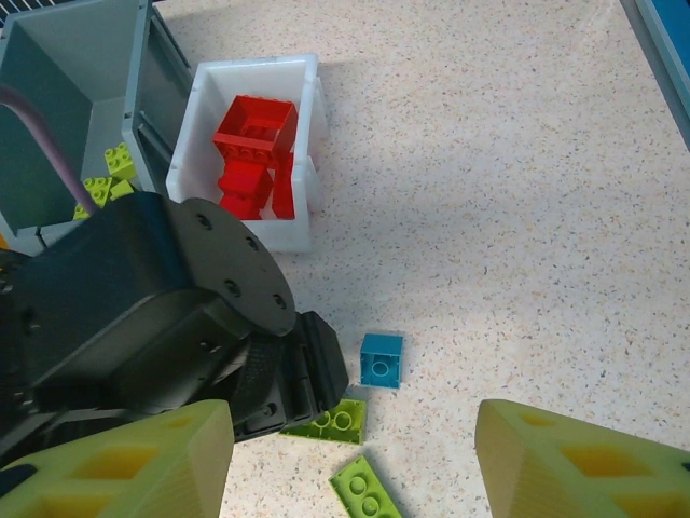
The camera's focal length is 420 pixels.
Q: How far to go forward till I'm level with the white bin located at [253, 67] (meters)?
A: The white bin located at [253, 67] is 0.375 meters ahead.
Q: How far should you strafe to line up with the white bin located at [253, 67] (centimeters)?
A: My estimate is 9.2 centimeters to the left.
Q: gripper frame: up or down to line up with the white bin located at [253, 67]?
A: In the gripper's own frame, pointing straight at the white bin located at [253, 67] requires the gripper to move up.
